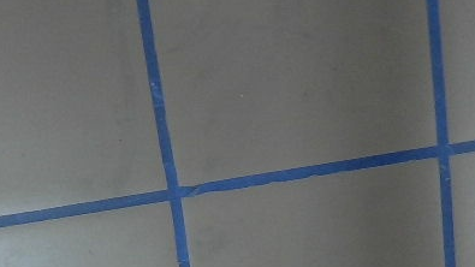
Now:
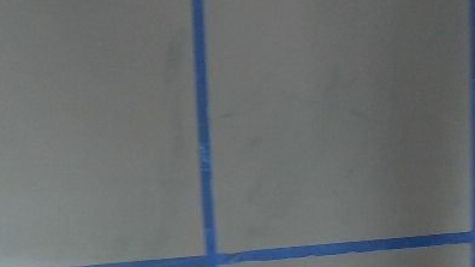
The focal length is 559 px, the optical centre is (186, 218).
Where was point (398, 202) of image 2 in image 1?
[358, 122]
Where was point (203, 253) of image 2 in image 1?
[165, 187]
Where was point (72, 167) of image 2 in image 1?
[31, 115]
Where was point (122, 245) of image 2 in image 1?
[86, 186]
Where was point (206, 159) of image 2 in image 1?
[159, 95]
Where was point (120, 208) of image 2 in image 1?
[81, 150]
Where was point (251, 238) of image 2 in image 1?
[212, 170]
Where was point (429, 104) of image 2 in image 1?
[384, 17]
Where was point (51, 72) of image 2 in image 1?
out of view
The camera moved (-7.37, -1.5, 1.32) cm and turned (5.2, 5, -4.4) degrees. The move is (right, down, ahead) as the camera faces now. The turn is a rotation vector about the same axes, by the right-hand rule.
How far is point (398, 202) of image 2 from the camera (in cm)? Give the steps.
Match in image 1: (358, 122)
Lens distortion: small
Without the rotation = (358, 122) rotated by (-5.2, -5, 4.4) degrees = (309, 186)
Disparity in x = 309 - 398 = -89 px
Pixels from centre = 309 - 186 = 123 px
Depth = (focal length * move right - pixels from centre * move ahead) / disparity = (559 * (-7.37) - 123 * 1.32) / (-89) = (-4119.83 - 162.36) / (-89) = -4282.19 / (-89) = 48.1 cm
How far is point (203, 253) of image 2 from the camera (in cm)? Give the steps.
Match in image 1: (165, 187)
Lens distortion: small
Without the rotation = (165, 187) rotated by (-5.2, -5, 4.4) degrees = (116, 234)
Disparity in x = 116 - 203 = -87 px
Pixels from centre = 116 - 186 = -70 px
Depth = (focal length * move right - pixels from centre * move ahead) / disparity = (559 * (-7.37) - (-70) * 1.32) / (-87) = (-4119.83 - (-92.4)) / (-87) = -4027.43 / (-87) = 46.3 cm
